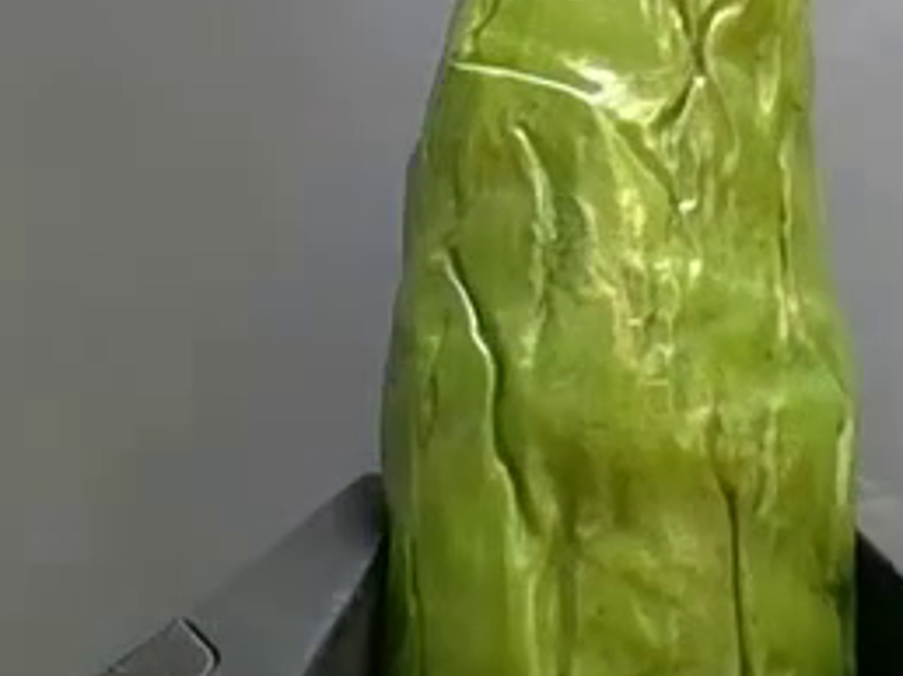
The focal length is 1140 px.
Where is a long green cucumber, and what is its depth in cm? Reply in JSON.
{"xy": [614, 352], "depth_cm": 7.8}
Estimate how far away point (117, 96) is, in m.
0.16
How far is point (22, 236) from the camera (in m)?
0.15
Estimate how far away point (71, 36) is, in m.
0.16
